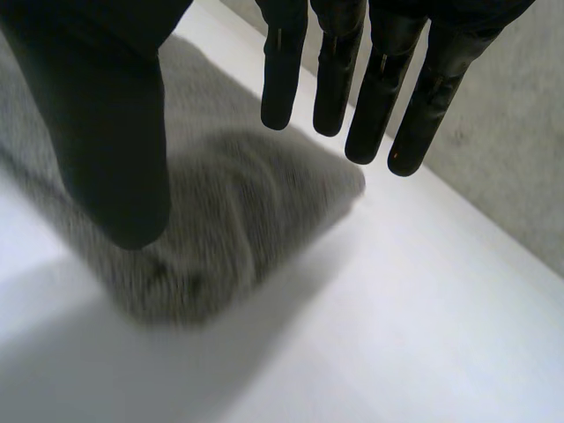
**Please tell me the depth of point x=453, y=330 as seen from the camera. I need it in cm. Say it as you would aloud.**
Thirty-three centimetres.

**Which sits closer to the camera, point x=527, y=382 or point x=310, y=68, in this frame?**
Point x=527, y=382.

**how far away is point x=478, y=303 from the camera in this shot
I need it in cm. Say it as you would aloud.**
Thirty-eight centimetres.

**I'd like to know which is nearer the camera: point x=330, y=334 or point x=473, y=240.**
Point x=330, y=334.

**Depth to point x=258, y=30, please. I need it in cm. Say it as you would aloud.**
Seventy-four centimetres.

